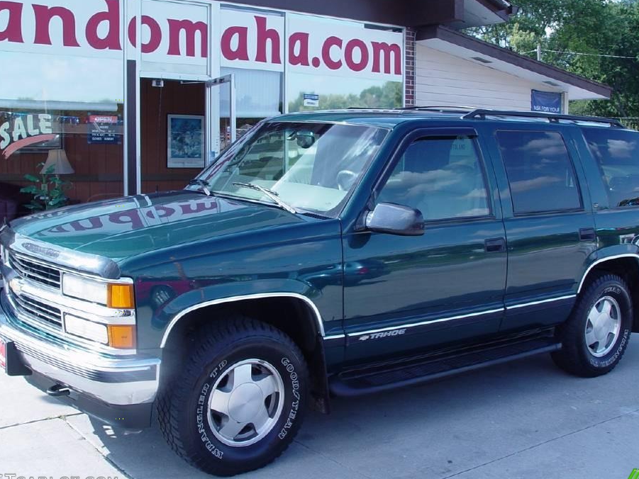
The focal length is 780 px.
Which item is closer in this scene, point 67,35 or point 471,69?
point 67,35

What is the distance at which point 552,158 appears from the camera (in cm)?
555

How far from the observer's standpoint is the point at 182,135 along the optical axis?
44.0 feet

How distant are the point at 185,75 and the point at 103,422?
20.9 ft

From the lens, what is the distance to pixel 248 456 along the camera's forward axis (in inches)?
163

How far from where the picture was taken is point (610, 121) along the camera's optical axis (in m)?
6.19

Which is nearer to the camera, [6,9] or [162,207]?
[162,207]

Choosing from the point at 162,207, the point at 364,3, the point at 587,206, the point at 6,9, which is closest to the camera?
the point at 162,207

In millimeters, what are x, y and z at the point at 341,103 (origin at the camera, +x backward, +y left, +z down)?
(-11868, -338, -2084)

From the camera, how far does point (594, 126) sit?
236 inches

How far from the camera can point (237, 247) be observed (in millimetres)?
3980

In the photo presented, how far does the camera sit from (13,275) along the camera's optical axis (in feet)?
14.9

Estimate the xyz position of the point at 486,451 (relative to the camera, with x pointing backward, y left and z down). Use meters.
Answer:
(-4.53, -0.98, 1.24)

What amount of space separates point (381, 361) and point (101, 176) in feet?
21.4

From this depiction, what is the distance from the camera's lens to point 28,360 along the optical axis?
4126mm

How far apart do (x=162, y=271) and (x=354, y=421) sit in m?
1.91

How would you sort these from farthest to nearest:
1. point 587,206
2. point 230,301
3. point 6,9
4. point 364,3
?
point 364,3 → point 6,9 → point 587,206 → point 230,301

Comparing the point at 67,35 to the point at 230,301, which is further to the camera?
the point at 67,35

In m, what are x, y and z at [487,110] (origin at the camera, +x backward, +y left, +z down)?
(-5.32, -1.16, -0.89)

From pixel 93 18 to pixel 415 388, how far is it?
20.8 feet

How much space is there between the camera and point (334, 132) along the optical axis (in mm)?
4967

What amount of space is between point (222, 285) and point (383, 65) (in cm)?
904

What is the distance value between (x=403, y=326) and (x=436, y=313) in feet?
0.89
